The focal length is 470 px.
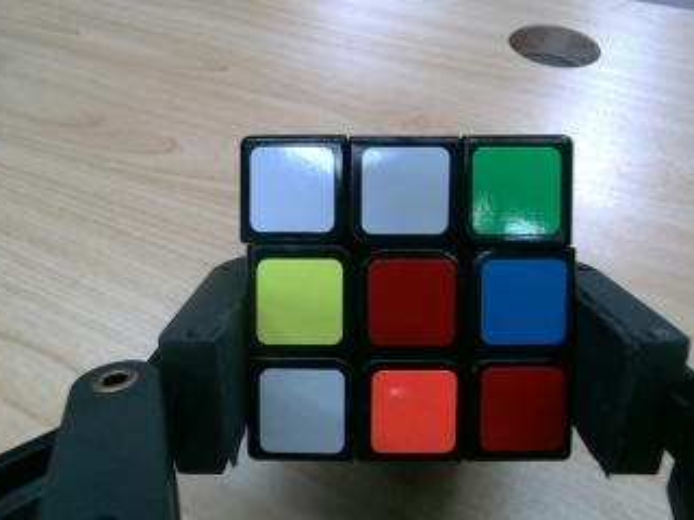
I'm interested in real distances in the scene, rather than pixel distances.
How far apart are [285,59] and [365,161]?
7.69 inches

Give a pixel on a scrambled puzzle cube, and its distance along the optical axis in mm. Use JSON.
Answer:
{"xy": [406, 295], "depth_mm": 80}

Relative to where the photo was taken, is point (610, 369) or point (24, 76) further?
point (24, 76)

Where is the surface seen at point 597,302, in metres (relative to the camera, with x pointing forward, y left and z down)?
(0.076, -0.041, 0.007)

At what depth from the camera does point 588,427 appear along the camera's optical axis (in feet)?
0.249

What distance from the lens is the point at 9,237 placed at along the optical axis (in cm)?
17.2

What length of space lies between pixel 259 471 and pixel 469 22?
270mm

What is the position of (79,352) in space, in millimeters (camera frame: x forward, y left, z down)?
(142, 80, 27)

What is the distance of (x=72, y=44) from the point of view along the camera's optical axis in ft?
0.860

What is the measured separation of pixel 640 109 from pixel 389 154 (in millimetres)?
201

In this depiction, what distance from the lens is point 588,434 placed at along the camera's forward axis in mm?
76

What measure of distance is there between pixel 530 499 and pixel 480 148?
0.292 ft

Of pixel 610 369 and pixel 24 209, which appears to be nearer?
pixel 610 369

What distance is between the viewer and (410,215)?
81 millimetres

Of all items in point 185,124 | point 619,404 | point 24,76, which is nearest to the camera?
point 619,404

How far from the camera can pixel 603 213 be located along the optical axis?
0.177 meters

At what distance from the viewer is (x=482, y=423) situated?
80 mm

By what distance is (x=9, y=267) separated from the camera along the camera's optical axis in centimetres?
16.3
